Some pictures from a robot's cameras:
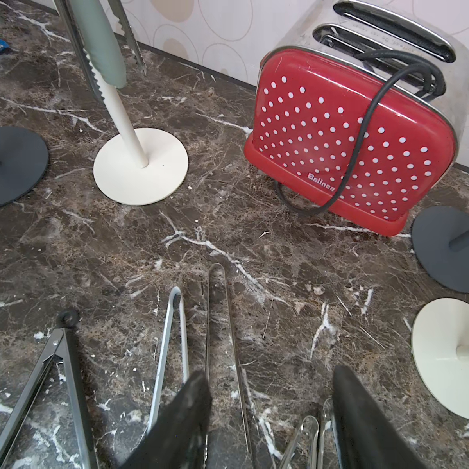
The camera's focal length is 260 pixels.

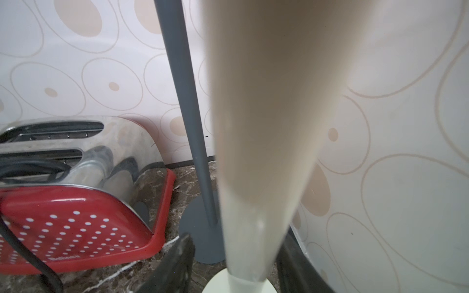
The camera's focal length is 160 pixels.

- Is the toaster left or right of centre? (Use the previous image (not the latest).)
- right
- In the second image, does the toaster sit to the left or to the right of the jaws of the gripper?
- left
